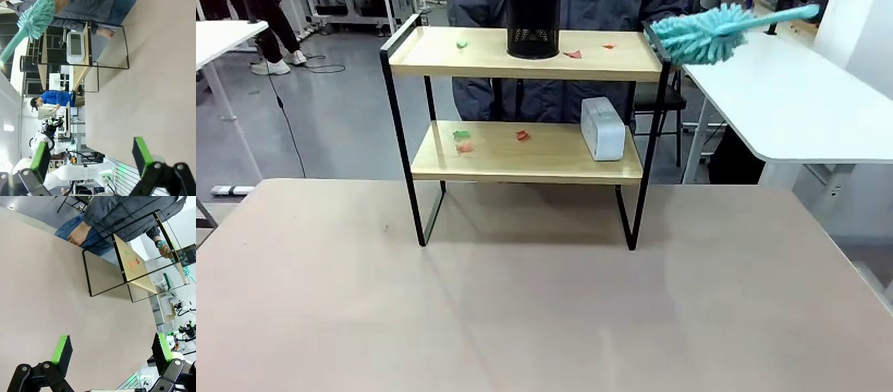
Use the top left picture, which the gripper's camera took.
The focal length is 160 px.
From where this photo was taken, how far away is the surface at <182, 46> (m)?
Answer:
0.319m
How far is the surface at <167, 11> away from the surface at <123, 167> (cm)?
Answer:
84.5cm
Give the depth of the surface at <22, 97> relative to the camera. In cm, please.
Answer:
571.7cm
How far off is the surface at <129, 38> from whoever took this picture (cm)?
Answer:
57.2cm
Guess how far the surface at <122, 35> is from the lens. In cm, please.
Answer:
62.7cm
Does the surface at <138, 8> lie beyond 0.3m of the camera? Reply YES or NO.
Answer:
YES
